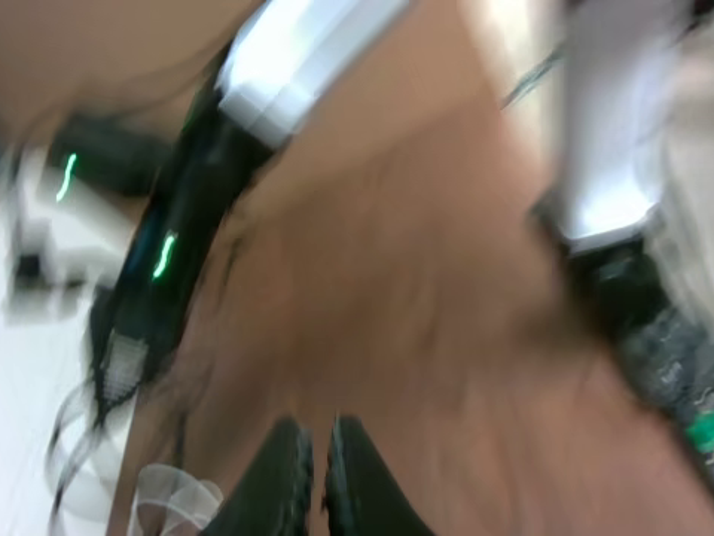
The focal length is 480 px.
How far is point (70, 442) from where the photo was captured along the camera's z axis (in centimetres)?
70.7

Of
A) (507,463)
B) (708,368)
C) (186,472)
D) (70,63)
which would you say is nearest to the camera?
(708,368)

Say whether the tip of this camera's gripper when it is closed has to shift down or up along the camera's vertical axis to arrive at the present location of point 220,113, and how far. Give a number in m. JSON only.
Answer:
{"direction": "up", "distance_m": 0.124}

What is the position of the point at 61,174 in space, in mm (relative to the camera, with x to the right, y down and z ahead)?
(-191, -60, 296)

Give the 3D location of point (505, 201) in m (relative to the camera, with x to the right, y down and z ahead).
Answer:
(0.208, -0.094, 0.706)

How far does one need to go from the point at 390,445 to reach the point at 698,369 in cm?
30.4

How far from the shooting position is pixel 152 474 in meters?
0.708

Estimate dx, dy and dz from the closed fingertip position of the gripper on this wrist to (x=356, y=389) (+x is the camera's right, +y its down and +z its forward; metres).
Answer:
(0.006, 0.123, 0.532)

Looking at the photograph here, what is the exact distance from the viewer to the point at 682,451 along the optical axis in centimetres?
42.9

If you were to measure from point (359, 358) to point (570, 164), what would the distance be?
383mm

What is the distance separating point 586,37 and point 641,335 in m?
0.292

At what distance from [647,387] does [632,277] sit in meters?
0.119

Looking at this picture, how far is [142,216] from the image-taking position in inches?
12.78

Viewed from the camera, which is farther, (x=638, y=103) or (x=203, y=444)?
(x=203, y=444)

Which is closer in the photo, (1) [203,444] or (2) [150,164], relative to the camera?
(2) [150,164]

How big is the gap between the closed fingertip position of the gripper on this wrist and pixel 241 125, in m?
0.229

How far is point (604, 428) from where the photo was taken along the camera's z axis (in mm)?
467

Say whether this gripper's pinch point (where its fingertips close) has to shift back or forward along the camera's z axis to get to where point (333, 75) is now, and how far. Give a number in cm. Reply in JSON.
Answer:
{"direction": "forward", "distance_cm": 18.1}

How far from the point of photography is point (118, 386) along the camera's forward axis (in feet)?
1.121

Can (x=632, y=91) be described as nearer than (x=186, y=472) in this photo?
Yes

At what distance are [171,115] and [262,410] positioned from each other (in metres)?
0.556

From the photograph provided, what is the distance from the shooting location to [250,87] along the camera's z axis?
269mm

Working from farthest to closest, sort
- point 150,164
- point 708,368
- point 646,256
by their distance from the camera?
point 708,368, point 646,256, point 150,164

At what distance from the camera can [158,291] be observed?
0.326 meters

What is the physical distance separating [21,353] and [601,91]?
0.808 meters

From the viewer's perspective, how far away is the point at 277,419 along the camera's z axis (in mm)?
658

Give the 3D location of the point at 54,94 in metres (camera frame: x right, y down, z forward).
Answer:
(-0.535, -0.307, 0.806)
